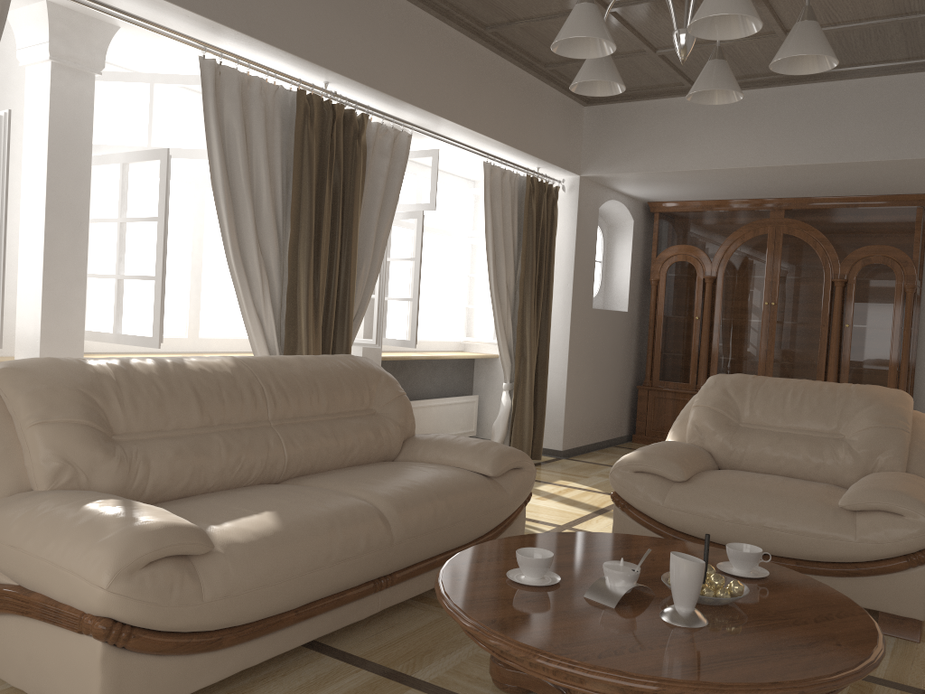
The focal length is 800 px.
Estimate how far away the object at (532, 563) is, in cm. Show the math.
Opposite edges: (516, 556), (553, 556)
Real span ≈ 10.4 cm
Span in the image = 553 - 516 = 37 px
Distance = focal length · real span / span in the image = 800 · 10.4 / 37 = 224.9 cm
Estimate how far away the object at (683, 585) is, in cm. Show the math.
Opposite edges: (694, 556), (682, 627)
Real span ≈ 17.8 cm
Span in the image = √((694 - 682)² + (627 - 556)²) = 72 px
Distance = focal length · real span / span in the image = 800 · 17.8 / 72 = 197.8 cm
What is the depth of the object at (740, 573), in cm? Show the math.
Opposite edges: (716, 566), (769, 574)
Real span ≈ 16.1 cm
Span in the image = √((769 - 716)² + (574 - 566)²) = 54 px
Distance = focal length · real span / span in the image = 800 · 16.1 / 54 = 238.5 cm
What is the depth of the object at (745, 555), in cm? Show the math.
Opposite edges: (727, 556), (771, 557)
Real span ≈ 13.1 cm
Span in the image = √((771 - 727)² + (557 - 556)²) = 44 px
Distance = focal length · real span / span in the image = 800 · 13.1 / 44 = 238.2 cm
